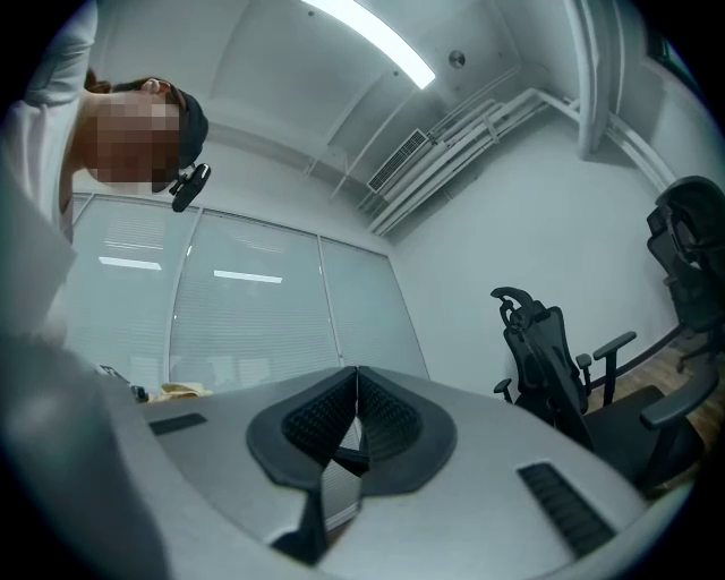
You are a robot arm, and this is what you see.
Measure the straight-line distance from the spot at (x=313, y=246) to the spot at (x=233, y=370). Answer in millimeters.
1262 millimeters

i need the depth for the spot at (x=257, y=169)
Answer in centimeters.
163.3 centimeters

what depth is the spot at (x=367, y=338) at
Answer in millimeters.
1513 millimeters

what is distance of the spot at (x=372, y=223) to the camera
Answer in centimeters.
243.4 centimeters

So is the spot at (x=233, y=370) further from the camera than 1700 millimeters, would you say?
nope

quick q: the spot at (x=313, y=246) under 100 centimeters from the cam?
nope

